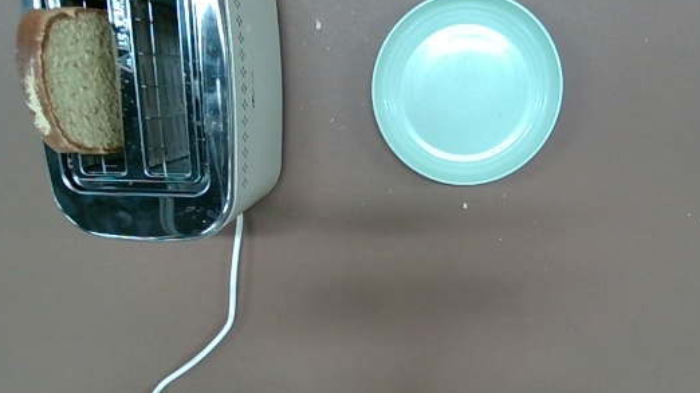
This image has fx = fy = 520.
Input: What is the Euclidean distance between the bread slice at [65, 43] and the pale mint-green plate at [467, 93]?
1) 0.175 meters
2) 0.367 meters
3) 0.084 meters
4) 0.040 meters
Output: 2
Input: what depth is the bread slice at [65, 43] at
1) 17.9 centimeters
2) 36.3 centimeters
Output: 2
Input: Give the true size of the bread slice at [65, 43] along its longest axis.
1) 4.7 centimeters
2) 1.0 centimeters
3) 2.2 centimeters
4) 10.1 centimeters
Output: 4
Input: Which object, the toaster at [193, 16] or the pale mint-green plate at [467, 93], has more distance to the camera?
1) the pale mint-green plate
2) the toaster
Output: 1
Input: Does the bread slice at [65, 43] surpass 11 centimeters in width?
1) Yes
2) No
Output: 2
